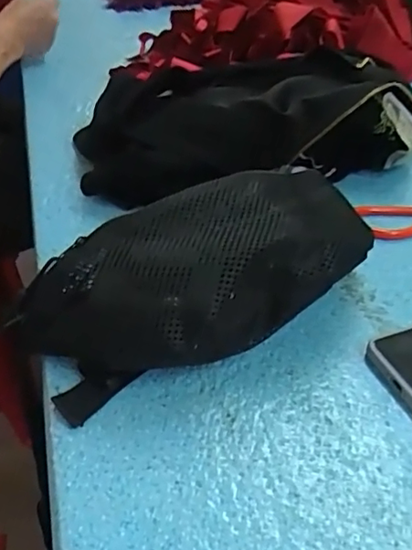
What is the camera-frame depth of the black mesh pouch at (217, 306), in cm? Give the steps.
Edge pixels: (27, 351), (351, 205)
Physical size across the view ≈ 24.5 cm
Apparent size = √((351 − 27)² + (351 − 205)²) = 355 px
Focal length ≈ 570 px
Depth = focal length × physical size / apparent size = 570 × 24.5 / 355 = 39.3 cm
